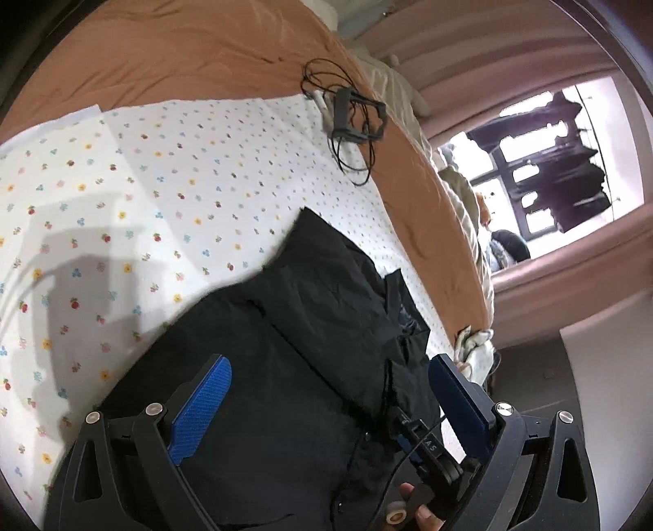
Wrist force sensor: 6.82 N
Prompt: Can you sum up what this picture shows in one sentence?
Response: A black garment lies on a bed with a white patterned sheet and an orange-brown cover, while my gripper's two jaws reach in from the bottom edge.

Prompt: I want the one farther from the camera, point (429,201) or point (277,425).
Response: point (429,201)

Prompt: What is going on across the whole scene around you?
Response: I'm looking at a bed in a room, with a dark garment spread over a light sheet and a black device with a coiled cable resting farther back. Beyond the bed, pinkish curtains frame a bright window where dark clothes appear to be hanging. The jaws of a gripper with blue pads are at the bottom of the view, along with part of a hand.

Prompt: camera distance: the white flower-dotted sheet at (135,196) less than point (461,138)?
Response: yes

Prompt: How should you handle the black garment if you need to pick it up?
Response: I should pinch a loose fold of the fabric and lift it slowly so it doesn't snag.

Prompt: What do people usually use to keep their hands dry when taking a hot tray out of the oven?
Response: Dry oven mitts

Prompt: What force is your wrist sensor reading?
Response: My wrist force sensor reads 6.82 N.

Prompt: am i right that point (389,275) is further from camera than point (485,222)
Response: no

